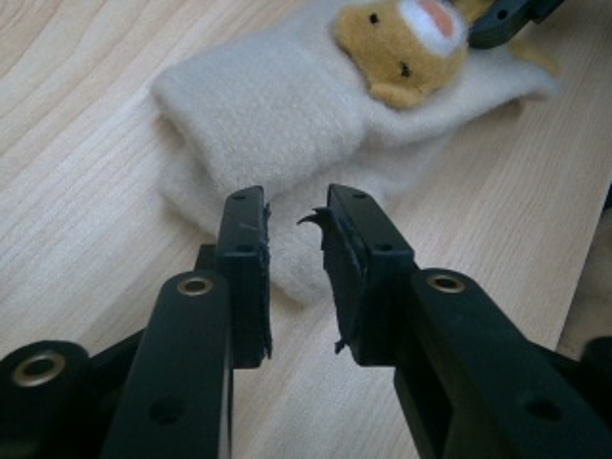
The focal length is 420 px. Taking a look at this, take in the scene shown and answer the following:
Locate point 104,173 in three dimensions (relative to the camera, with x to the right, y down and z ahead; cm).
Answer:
(-7.7, -2.2, 15.2)

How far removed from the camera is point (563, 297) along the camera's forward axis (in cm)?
18.6

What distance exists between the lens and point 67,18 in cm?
17.4

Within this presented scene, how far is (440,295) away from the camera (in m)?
0.07

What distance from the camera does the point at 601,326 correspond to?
0.20 metres

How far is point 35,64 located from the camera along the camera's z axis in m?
0.16

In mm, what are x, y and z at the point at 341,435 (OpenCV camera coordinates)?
(12, 69, 140)

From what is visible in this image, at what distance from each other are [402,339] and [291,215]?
0.250ft

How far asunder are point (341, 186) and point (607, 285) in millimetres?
171

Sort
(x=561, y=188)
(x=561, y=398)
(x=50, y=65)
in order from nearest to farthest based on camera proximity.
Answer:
(x=561, y=398) < (x=50, y=65) < (x=561, y=188)

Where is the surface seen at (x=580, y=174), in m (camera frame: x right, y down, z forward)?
(0.135, -0.027, 0.217)

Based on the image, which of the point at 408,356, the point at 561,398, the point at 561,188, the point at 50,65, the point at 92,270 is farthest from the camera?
the point at 561,188

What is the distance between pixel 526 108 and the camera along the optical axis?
0.741ft

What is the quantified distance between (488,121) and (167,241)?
16.7 centimetres

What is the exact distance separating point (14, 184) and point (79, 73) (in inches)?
2.20

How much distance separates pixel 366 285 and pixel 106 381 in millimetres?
48

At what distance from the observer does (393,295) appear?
81 millimetres

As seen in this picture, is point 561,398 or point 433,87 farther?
point 433,87

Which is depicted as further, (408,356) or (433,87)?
(433,87)

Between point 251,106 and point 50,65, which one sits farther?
point 50,65

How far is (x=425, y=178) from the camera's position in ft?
0.63

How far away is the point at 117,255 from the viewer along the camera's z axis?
0.465 ft

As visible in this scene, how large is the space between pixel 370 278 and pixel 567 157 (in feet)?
0.62
